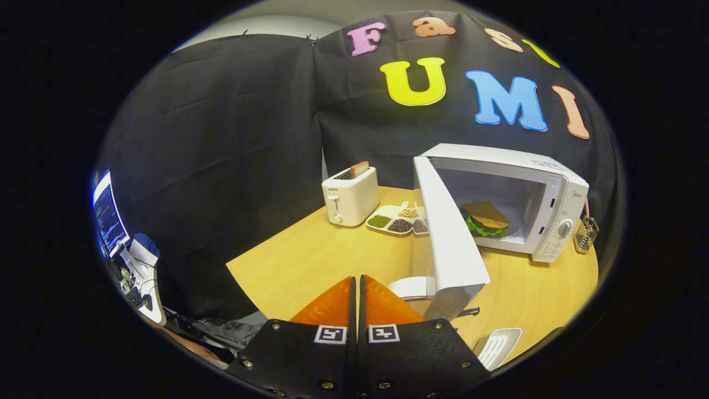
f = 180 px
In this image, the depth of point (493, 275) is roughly 29.3 centimeters.
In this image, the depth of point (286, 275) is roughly 41.0 centimeters.
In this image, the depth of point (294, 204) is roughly 102.0 centimeters.
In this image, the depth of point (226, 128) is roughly 60.1 centimeters.
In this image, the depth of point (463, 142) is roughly 64.3 centimeters.
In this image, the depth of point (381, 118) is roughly 80.6 centimeters.
